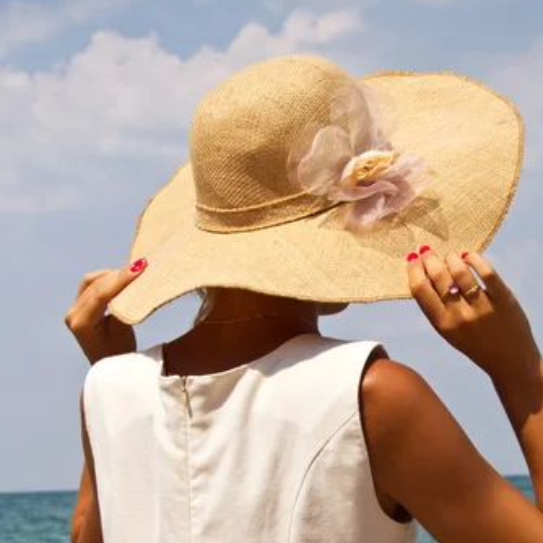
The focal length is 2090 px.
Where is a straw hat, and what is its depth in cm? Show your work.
Pixel: (327, 184)
Edge pixels: (132, 243), (522, 129)
Span in pixels = √((522 - 132)² + (243 - 129)²) = 406 px
Actual span ≈ 48.0 cm
Depth = focal length × actual span / span in pixels = 2090 × 48.0 / 406 = 247.1 cm
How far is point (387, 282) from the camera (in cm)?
240.4
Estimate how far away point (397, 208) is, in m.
2.463
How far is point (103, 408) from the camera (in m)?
2.500
